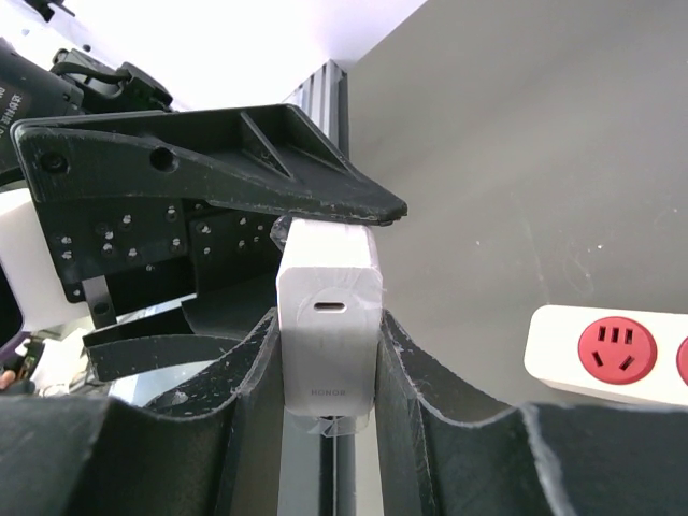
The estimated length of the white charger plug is 6.2 cm.
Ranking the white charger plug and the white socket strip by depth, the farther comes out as the white socket strip.
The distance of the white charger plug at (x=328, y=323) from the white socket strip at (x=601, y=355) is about 18.2 cm.
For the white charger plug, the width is 2.9 cm.
